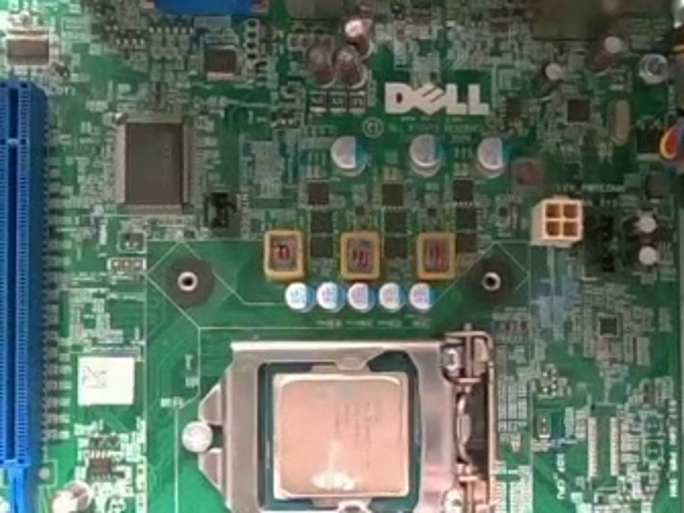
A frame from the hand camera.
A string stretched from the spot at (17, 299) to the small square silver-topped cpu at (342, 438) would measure 8 cm.
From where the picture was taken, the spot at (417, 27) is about 21 cm away.
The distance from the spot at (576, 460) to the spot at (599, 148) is 8 cm.
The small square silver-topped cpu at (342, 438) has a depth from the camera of 19 cm.
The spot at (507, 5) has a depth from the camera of 21 cm.
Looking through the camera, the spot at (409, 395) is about 19 cm away.
